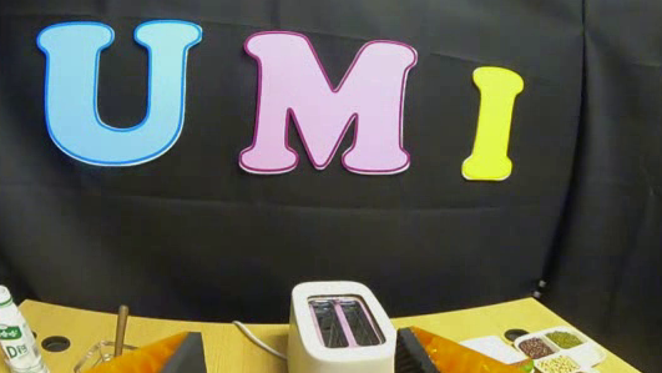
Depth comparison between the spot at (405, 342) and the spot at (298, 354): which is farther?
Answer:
the spot at (298, 354)
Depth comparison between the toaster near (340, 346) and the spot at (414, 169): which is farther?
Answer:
the spot at (414, 169)
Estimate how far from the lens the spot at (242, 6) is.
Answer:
68.3 cm
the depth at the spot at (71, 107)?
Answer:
63.7 cm
